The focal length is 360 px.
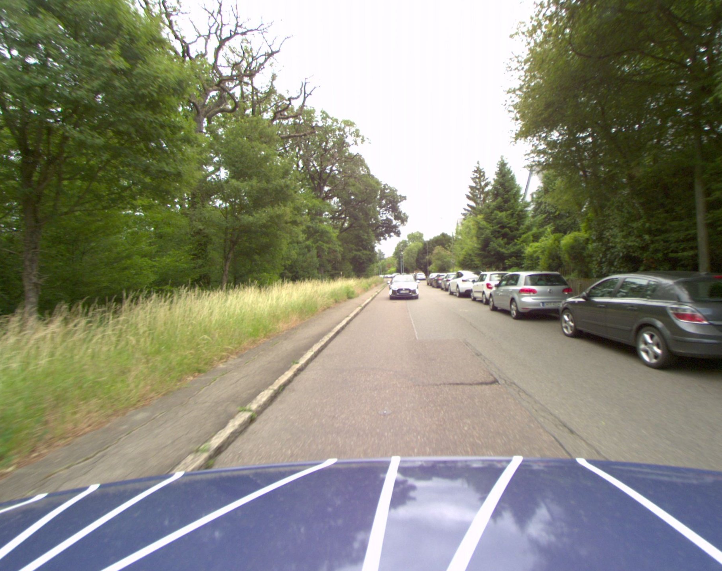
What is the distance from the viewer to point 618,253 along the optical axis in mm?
10625

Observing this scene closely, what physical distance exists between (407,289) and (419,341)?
1297cm

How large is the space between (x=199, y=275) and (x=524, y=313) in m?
13.3

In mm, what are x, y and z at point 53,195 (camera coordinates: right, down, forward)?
(-5800, -1722, 7503)

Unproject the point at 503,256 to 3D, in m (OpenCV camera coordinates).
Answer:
(10.23, -2.04, 24.63)

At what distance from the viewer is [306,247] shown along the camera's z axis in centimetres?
3431

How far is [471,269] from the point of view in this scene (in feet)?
119

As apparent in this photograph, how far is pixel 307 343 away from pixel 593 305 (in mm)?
6163

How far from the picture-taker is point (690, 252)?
306 inches

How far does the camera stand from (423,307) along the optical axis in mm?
16424

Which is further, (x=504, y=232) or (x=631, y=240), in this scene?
(x=504, y=232)

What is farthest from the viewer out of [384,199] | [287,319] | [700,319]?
[384,199]

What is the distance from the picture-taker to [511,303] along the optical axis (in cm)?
1088

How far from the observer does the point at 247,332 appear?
8117 millimetres

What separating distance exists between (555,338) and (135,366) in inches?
318

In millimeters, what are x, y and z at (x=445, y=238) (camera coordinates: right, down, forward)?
(18752, -10165, 76117)

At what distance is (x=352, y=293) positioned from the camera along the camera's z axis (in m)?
21.9

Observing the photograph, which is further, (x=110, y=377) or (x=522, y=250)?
(x=522, y=250)

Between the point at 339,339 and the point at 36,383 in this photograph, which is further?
the point at 339,339

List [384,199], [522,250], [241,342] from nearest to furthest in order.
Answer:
[241,342] < [522,250] < [384,199]

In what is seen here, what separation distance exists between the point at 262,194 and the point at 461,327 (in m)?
10.0

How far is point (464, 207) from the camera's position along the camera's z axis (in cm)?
5171

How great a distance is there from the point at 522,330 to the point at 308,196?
31.2 metres
